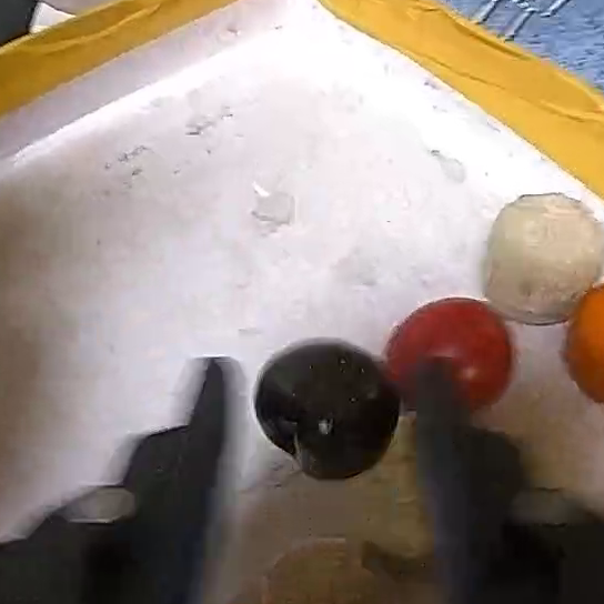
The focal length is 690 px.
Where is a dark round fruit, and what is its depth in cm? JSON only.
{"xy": [324, 399], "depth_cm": 11.1}
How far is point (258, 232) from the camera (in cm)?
21.1
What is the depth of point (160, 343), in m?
0.184
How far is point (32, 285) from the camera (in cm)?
19.5
